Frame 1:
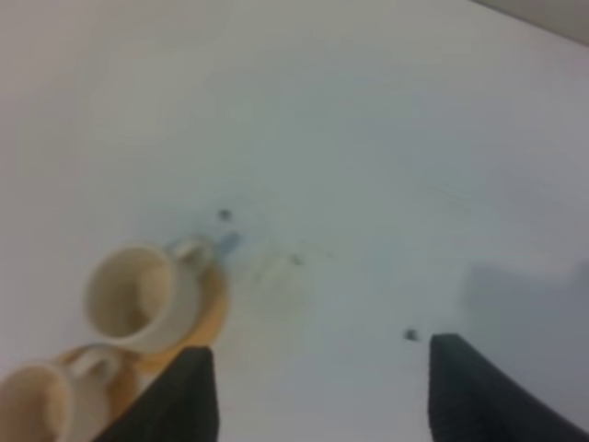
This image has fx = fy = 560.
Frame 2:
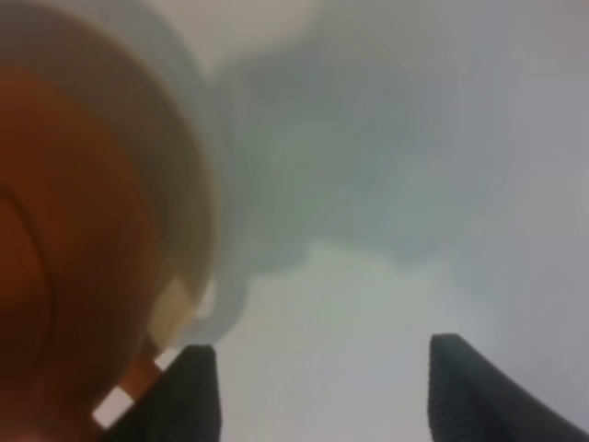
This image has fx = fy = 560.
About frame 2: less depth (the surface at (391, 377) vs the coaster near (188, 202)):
the coaster near (188, 202)
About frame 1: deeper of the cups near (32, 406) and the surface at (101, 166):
the surface at (101, 166)
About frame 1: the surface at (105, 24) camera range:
400 mm
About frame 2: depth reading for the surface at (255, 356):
180 mm
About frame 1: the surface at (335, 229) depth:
304 mm
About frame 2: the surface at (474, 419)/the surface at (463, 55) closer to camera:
the surface at (474, 419)
